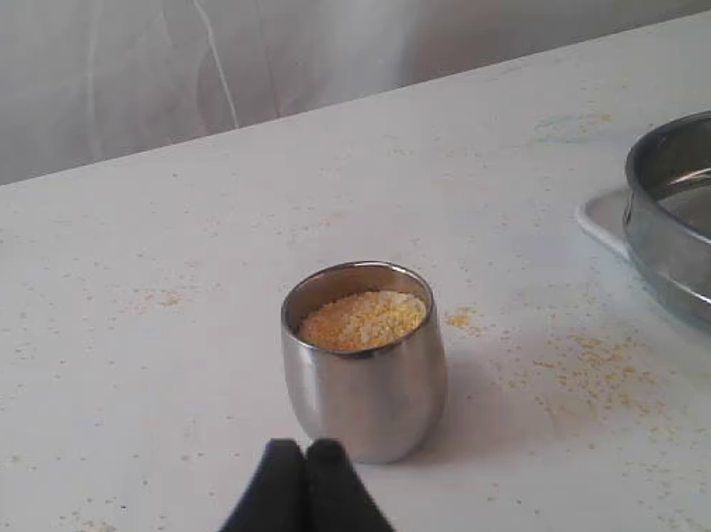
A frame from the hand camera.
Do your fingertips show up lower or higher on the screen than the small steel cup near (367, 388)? Lower
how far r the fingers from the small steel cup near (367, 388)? Approximately 0.159 meters
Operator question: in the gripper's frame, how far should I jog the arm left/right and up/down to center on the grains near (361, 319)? 0.028 meters right, 0.040 meters down
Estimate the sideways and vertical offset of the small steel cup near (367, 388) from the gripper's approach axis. 0.027 meters right, 0.056 meters down
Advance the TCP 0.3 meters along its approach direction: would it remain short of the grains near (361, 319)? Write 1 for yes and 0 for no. 0
